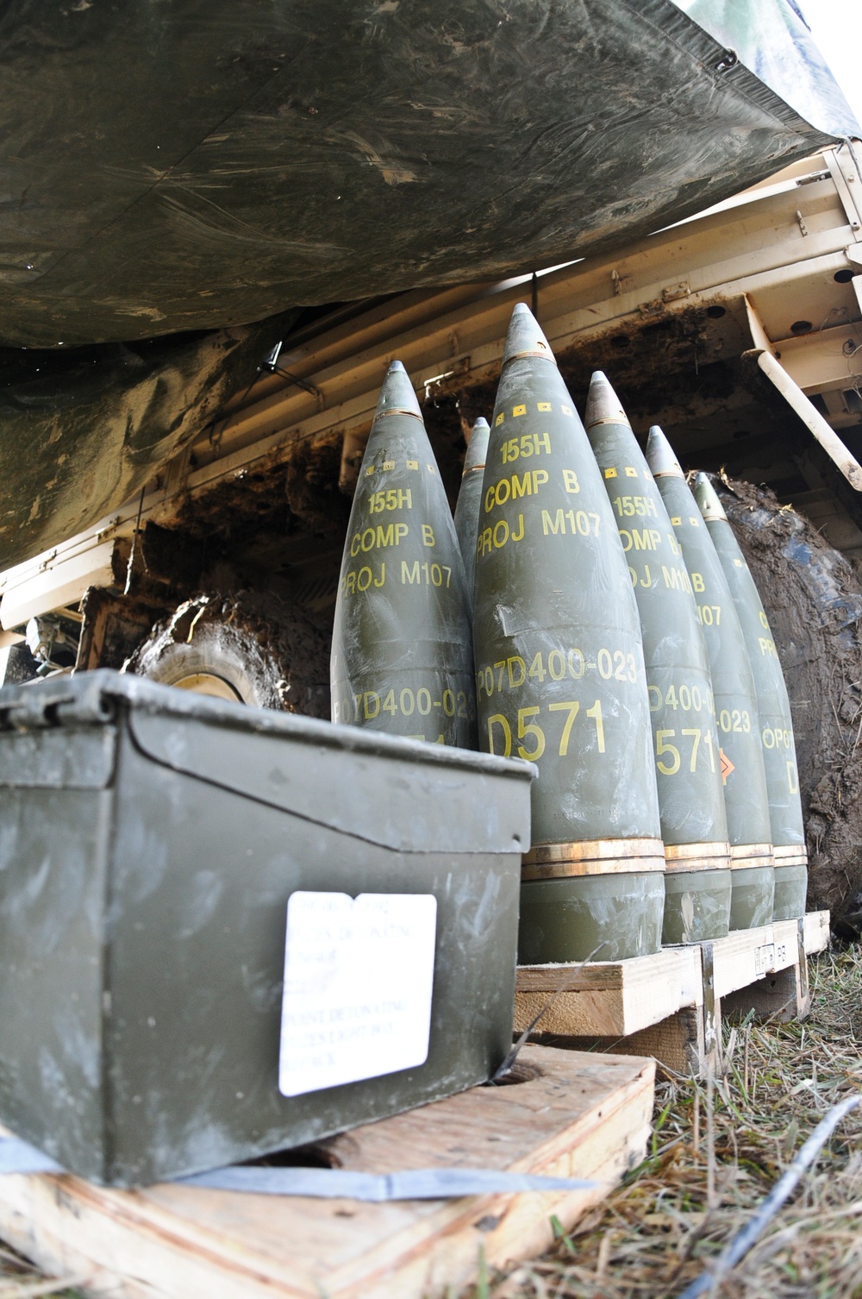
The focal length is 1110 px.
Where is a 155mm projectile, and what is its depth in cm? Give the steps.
Pixel: (562, 672)
Endpoints: (521, 303), (604, 957)
Span in pixels = sqrt((604 - 521)**2 + (957 - 303)**2) = 659 px
Physical span ~ 63.7 cm
Depth = focal length * physical span / span in pixels = 1110 * 63.7 / 659 = 107.3 cm
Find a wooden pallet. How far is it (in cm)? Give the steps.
Pixel: (674, 994)
Endpoints: (515, 1025), (827, 944)
Span in pixels = sqrt((827 - 515)**2 + (1025 - 944)**2) = 322 px
Physical span ~ 29.9 cm
Depth = focal length * physical span / span in pixels = 1110 * 29.9 / 322 = 103.1 cm
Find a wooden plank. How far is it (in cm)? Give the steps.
Pixel: (609, 993)
Endpoints: (515, 1007), (700, 980)
Span in pixels = sqrt((700 - 515)**2 + (1007 - 980)**2) = 187 px
Physical span ~ 15.8 cm
Depth = focal length * physical span / span in pixels = 1110 * 15.8 / 187 = 93.8 cm
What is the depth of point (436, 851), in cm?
76.6
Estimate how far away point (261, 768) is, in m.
0.667
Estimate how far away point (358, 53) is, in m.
1.186
